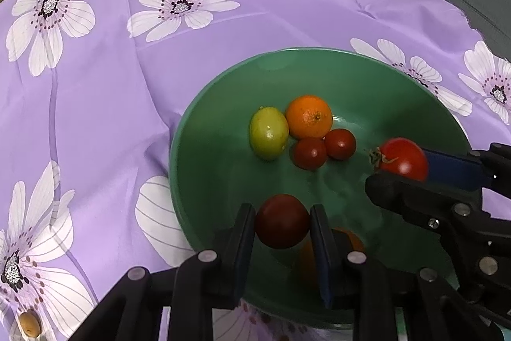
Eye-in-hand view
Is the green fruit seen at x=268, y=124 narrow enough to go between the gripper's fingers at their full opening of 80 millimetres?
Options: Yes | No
Yes
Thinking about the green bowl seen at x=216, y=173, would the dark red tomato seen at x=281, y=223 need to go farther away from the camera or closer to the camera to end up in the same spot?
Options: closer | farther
farther
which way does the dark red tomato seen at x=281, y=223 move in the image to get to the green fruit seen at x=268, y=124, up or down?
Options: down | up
up
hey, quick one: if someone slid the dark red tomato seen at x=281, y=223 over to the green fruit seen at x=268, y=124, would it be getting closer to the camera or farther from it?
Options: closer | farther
farther
